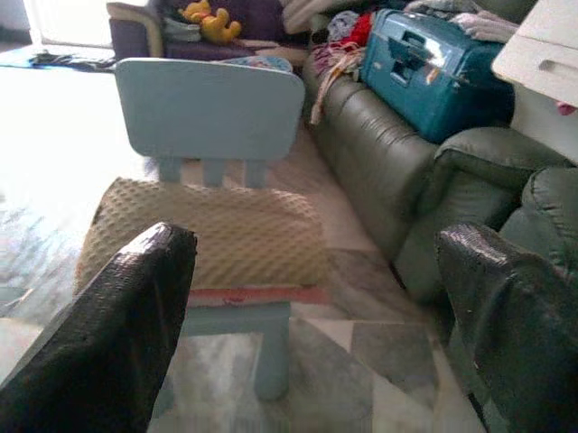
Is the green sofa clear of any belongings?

No, there is a suitcase and some cloth items on it.

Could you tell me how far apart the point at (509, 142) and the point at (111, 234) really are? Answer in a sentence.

I get 848 mm.

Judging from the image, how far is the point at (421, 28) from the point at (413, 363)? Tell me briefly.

Roughly 981 mm in a straight line.

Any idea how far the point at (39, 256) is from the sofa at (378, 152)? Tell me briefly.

Around 1103 mm.

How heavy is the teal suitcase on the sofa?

I can't tell its weight from a photo.

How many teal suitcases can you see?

Just one.

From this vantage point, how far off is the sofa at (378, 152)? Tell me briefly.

About 1178 mm from the camera.

